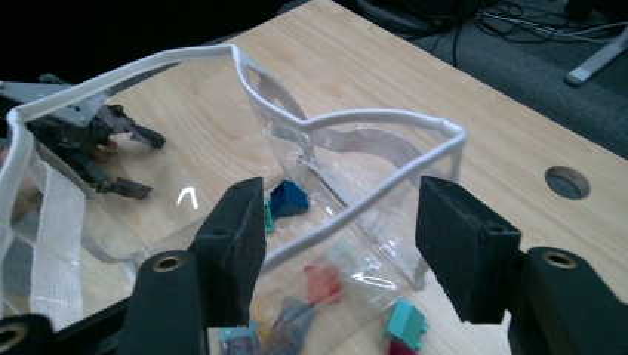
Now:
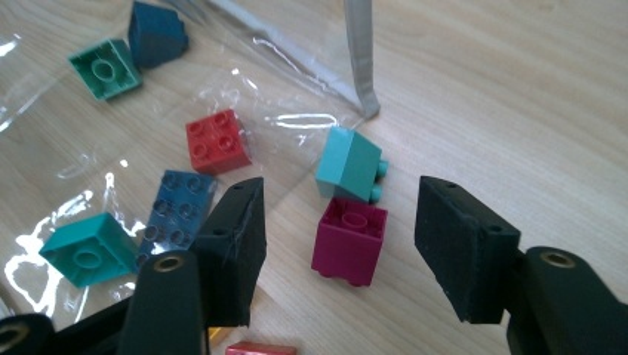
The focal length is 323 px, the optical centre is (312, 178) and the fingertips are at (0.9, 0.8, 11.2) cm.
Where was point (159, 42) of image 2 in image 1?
[293, 206]
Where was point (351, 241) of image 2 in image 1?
out of view
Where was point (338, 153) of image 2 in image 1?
[402, 316]
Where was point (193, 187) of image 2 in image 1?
[303, 312]
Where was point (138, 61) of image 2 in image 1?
[274, 213]
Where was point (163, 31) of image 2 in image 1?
[297, 201]
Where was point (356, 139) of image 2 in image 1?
[412, 309]
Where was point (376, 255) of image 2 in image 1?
out of view
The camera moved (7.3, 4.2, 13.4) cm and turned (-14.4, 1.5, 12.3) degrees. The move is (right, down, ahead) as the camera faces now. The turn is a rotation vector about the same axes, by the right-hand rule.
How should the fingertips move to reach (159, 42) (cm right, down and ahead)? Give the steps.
In image 1: (293, 206)
Lens distortion: small
Without the rotation = (293, 206) rotated by (14.4, -1.5, -12.3) degrees = (282, 129)
Shift in x = 282 - 159 = 123 px
Pixels from centre = 282 - 312 = -30 px
Depth = (focal length × move right - pixels from centre × move ahead) / shift = (323 × 7.3 - (-30) × 13.4) / 123 = (2357.9 - (-402)) / 123 = 2759.9 / 123 = 22.4 cm
Right of the camera ≈ -10.8 cm
Down from the camera ≈ -9.6 cm
From the fingertips = (right, down, depth) - fingertips = (-10.8, -9.6, 22.4) - (0.9, 0.8, 11.2) = (-11.7, -10.4, 11.2) cm
If I closed now, would that point be between the fingertips? no
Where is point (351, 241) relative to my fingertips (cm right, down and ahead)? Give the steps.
In image 1: out of view, so can't triangulate
Depth ≈ 15.0 cm
Right of the camera = (x - centre x) × depth / focal length = (351 - 312) × 15.0 / 323 = 1.8 cm
Down from the camera = (y - centre y) × depth / focal length = (241 - 178) × 15.0 / 323 = 2.9 cm
From the fingertips = (right, down, depth) - fingertips = (1.8, 2.9, 15.0) - (0.9, 0.8, 11.2) = (0.9, 2.1, 3.8) cm
If I closed now, would that point be between the fingertips? no
